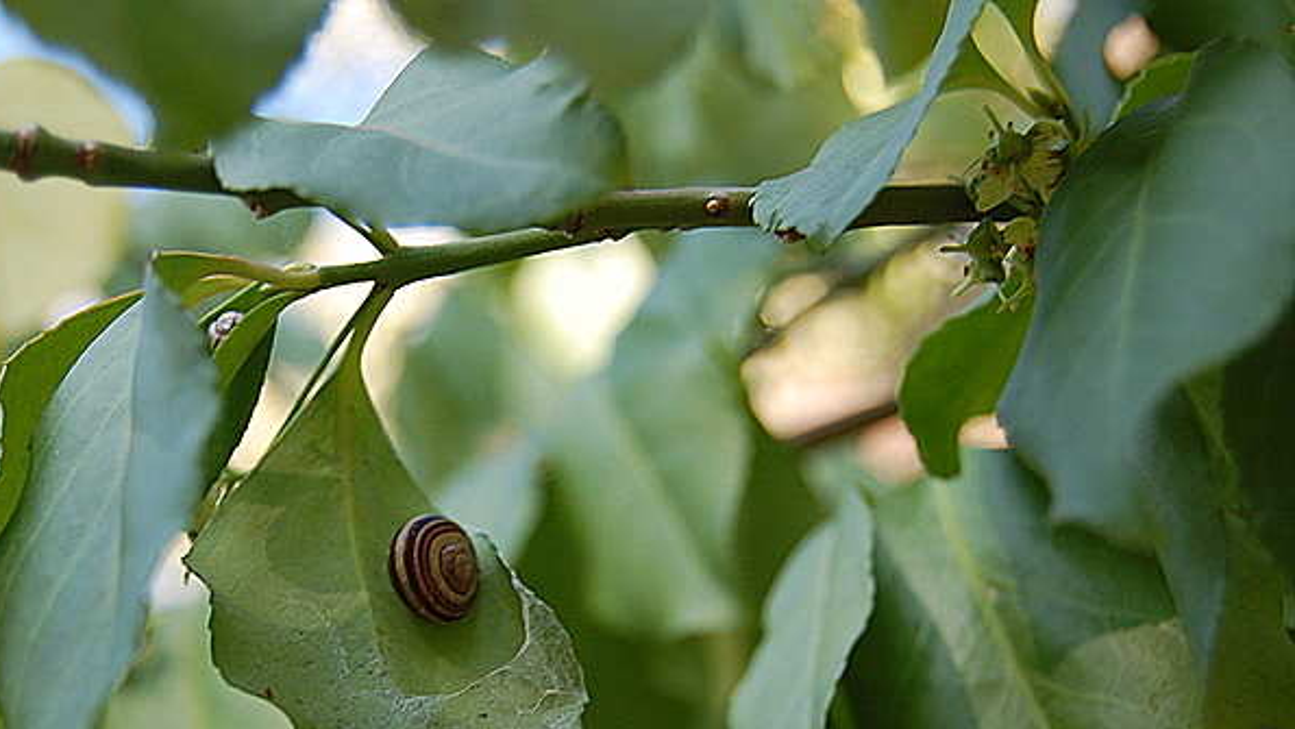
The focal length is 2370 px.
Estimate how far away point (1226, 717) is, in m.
0.335
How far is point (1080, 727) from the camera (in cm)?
39.0
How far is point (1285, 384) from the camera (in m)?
0.310
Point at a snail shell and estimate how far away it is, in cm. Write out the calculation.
Location: (434, 569)
Edges: (418, 516), (451, 621)
Apparent span = √((451 - 418)² + (621 - 516)²) = 110 px
True span ≈ 1.6 cm
Depth = focal length × true span / apparent span = 2370 × 1.6 / 110 = 34.5 cm
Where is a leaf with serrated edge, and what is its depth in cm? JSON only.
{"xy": [364, 629], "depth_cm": 34.6}
